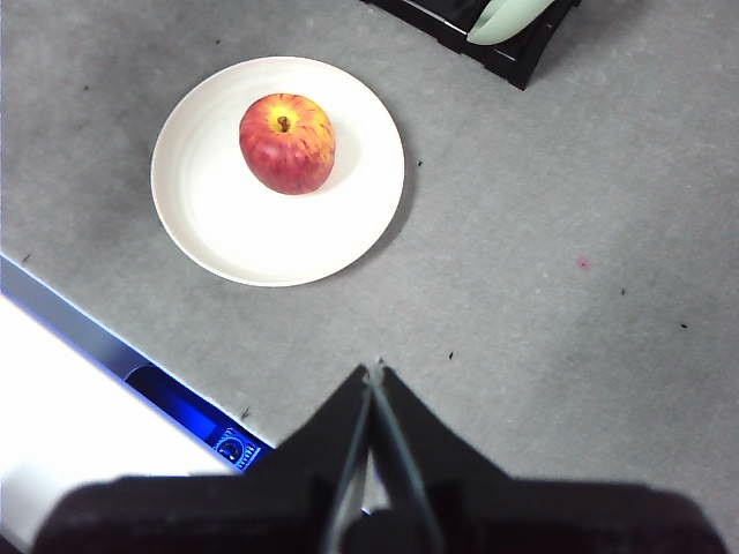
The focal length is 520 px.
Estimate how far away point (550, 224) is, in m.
0.435
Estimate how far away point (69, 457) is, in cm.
37.9
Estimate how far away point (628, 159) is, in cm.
44.9
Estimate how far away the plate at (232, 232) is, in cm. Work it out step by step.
True span ≈ 20.3 cm
Edge pixels: (150, 171), (404, 171)
Apparent span = 404 - 150 = 254 px
Depth = focal length · true span / apparent span = 520 · 20.3 / 254 = 41.6 cm
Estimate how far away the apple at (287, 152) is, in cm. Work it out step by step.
True span ≈ 7.3 cm
Edge pixels: (287, 94), (287, 194)
Apparent span = 194 - 94 = 100 px
Depth = focal length · true span / apparent span = 520 · 7.3 / 100 = 38.0 cm
